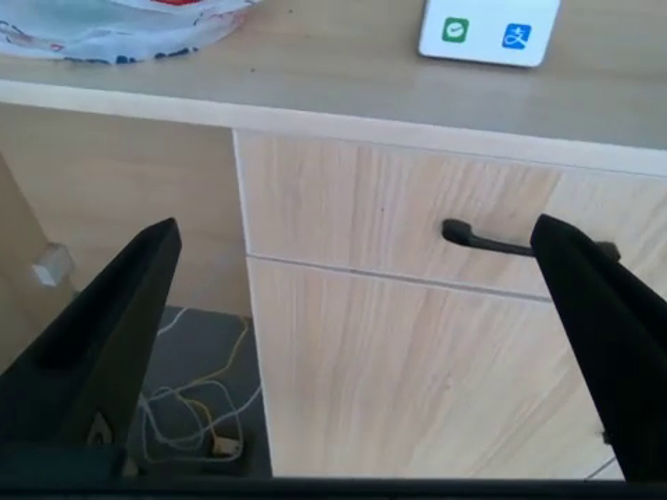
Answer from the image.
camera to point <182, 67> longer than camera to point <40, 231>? No
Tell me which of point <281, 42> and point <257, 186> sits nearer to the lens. point <257, 186>
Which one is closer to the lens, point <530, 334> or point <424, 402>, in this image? point <530, 334>
